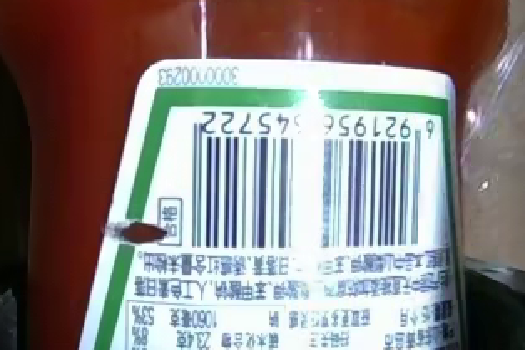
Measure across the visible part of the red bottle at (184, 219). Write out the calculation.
True size ≈ 4.9 cm
Endpoints: (32, 219), (457, 219)
Apparent size = 457 - 32 = 425 px
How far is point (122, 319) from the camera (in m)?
0.069
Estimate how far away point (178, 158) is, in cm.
6.7
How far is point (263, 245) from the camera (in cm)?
6.6
